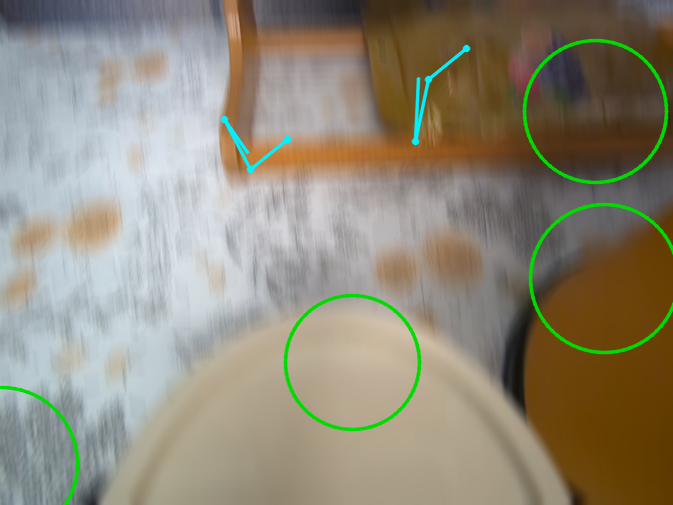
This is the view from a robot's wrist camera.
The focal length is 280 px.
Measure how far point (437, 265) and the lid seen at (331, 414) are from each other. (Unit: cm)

15.7 cm or so.

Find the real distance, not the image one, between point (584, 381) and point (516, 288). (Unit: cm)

I get 8.0 cm.

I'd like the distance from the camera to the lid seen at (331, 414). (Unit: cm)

It's 6.0 cm away.

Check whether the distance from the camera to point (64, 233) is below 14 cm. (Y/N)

N

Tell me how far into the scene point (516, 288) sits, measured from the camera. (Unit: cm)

I'd say 19.2 cm.

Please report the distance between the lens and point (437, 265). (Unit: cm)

19.8 cm, roughly.

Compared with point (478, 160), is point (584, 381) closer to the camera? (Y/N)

Y

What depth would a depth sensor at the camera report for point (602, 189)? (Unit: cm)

Approximately 23.8 cm.

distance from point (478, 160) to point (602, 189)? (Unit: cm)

It's about 10.9 cm.

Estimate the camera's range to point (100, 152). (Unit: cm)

It's about 23.9 cm away.

